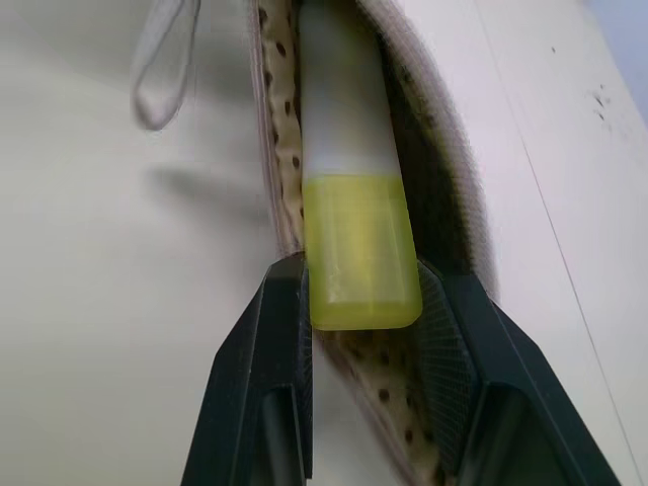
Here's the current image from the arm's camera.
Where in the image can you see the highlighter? (356, 217)
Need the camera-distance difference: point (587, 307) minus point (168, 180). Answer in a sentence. I'd say 5.6 inches.
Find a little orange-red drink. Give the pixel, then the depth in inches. I can't spot any little orange-red drink.
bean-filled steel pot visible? no
